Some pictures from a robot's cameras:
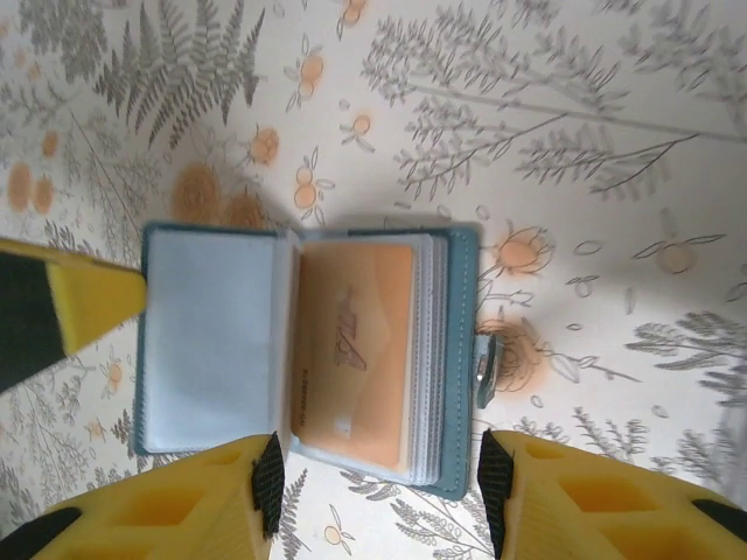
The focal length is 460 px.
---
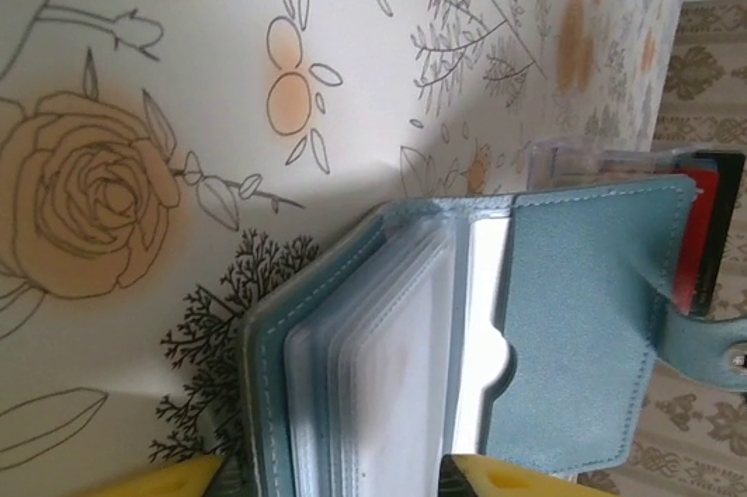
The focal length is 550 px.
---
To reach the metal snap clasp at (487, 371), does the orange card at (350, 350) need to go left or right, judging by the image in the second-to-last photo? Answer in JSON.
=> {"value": "right"}
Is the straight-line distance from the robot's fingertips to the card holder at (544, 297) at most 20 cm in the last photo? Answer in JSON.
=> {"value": true}
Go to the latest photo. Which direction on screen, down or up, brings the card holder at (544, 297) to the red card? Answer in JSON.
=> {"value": "up"}
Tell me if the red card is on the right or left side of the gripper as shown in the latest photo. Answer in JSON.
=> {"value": "right"}
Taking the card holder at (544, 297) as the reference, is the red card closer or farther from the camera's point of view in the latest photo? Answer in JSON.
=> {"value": "farther"}
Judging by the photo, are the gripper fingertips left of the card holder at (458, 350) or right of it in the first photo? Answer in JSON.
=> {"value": "left"}
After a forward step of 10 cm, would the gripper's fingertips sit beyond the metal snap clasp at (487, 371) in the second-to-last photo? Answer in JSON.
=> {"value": true}
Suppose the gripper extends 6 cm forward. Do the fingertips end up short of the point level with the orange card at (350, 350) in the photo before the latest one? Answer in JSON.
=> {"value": true}
